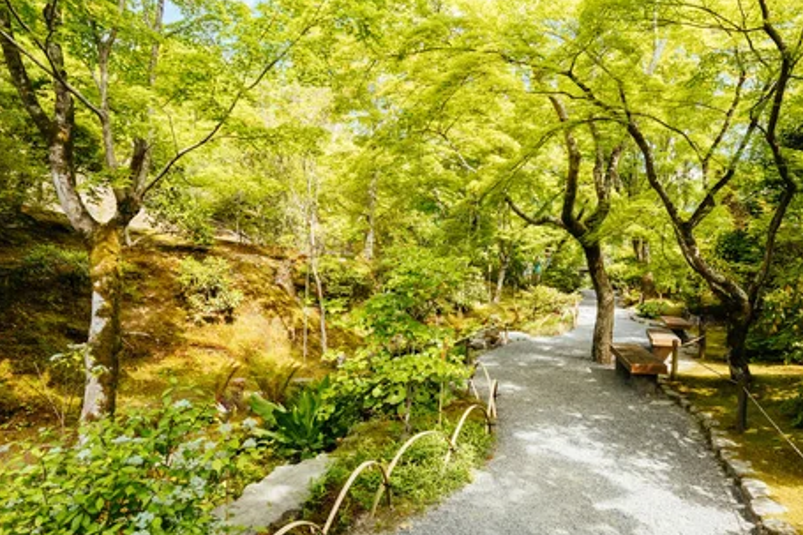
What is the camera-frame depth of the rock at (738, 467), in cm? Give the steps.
Edges: (721, 458), (755, 473)
True span across the view ~ 42.0 cm
Apparent span = sqrt((755 - 721)**2 + (473 - 458)**2) = 37 px
Focal length ~ 420 px
Distance = focal length * true span / apparent span = 420 * 42.0 / 37 = 476.8 cm
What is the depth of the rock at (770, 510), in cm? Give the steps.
Edges: (750, 510), (786, 508)
True span across the view ~ 32.8 cm
Apparent span = sqrt((786 - 750)**2 + (510 - 508)**2) = 36 px
Distance = focal length * true span / apparent span = 420 * 32.8 / 36 = 382.7 cm
